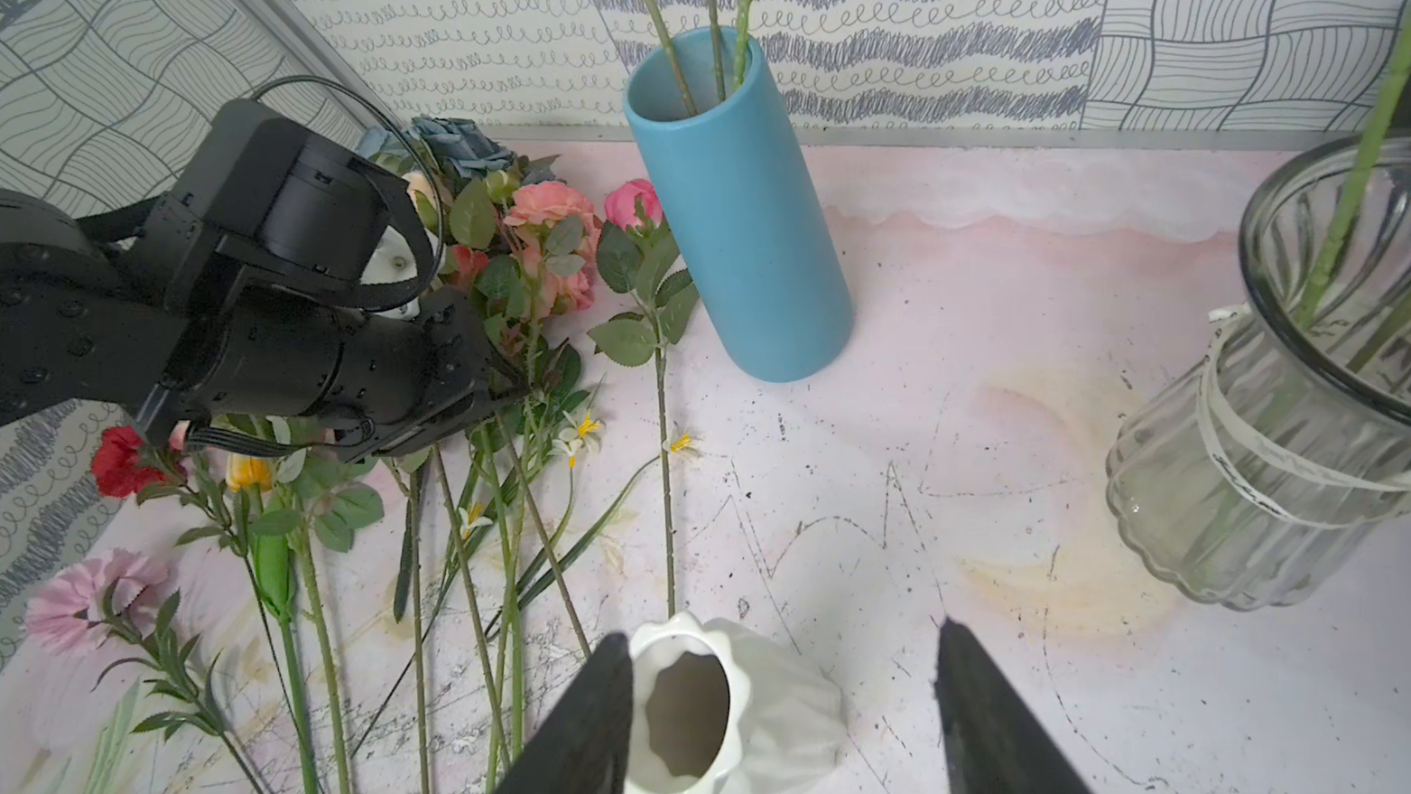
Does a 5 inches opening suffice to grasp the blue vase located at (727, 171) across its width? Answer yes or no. yes
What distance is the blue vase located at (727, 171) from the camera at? 29 centimetres
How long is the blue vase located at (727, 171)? 21 centimetres
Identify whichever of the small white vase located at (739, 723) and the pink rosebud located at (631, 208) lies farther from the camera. the pink rosebud
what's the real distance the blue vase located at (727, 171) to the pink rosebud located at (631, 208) 24 centimetres
